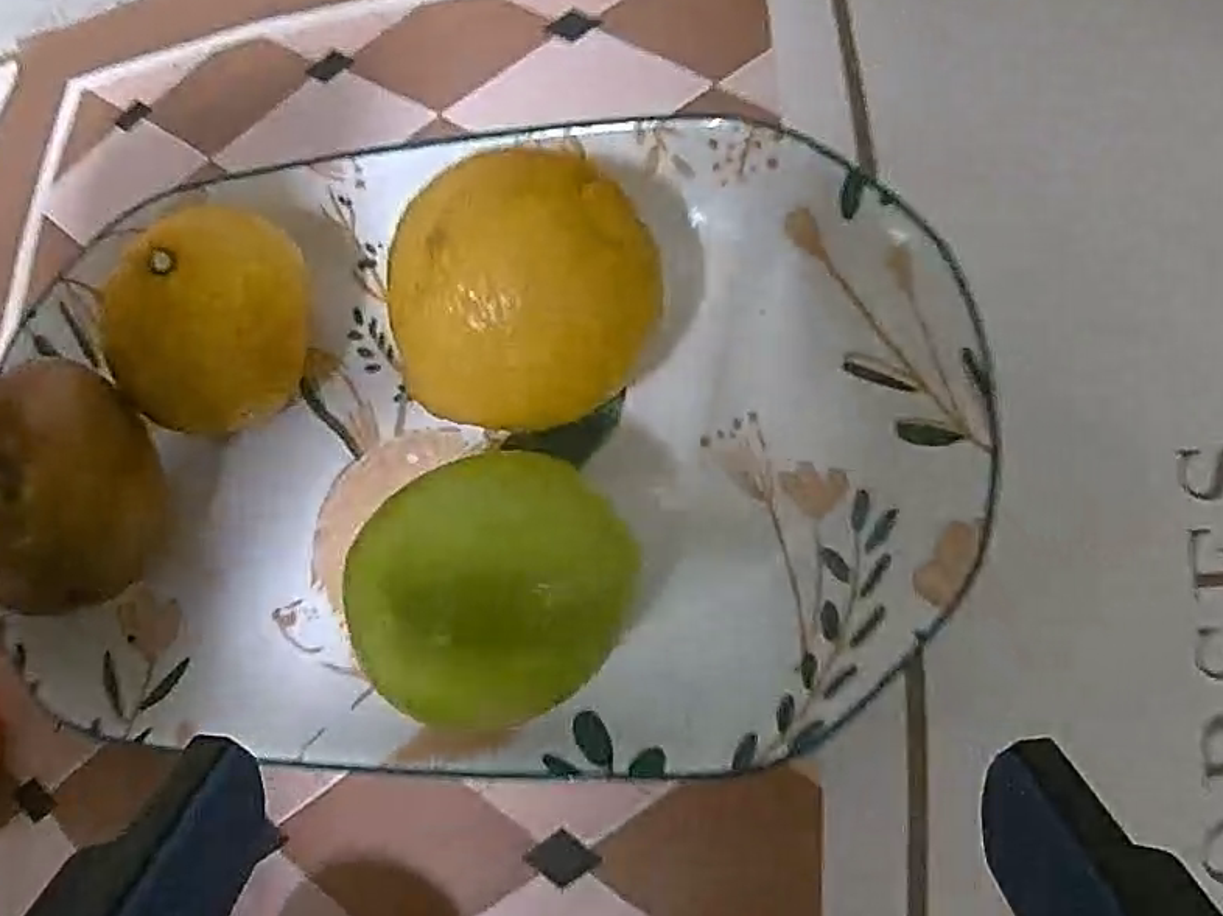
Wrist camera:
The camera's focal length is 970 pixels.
Query: If you cut the photo in half but wanted to keep the part of the plate at (915, 296), which half would you keep, right or left?
Result: Right
Query: If the green fruit at (490, 590) were pulled directly toward the brown fruit at (49, 485), would it move to the right or left in the image?
Result: Left
Query: Which side of the green fruit at (490, 590) needs a block so the brown fruit at (49, 485) can't slide sideways into it, left or right, from the camera's view?
Result: Left
